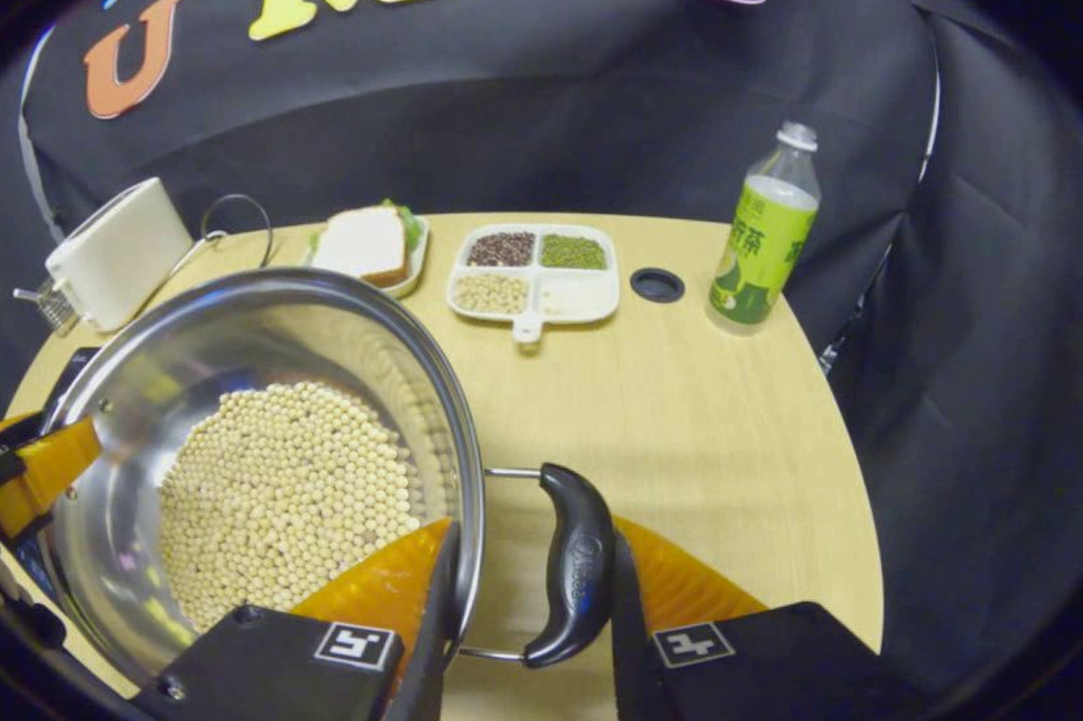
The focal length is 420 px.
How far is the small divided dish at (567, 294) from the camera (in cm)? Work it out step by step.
True size ≈ 16.7 cm
Opposite edges: (447, 283), (619, 283)
Apparent size = 619 − 447 = 172 px
Depth = focal length × true size / apparent size = 420 × 16.7 / 172 = 40.8 cm
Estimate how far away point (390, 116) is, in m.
0.48
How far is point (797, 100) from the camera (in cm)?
40.9
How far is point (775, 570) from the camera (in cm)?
21.2
